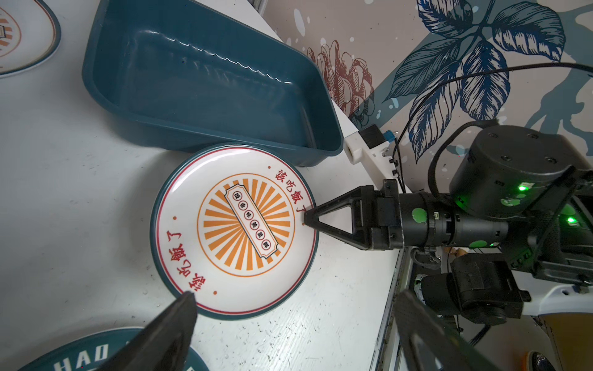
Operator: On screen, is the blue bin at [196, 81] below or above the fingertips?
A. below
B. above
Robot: B. above
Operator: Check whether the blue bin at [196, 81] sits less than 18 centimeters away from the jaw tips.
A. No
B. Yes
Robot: A. No
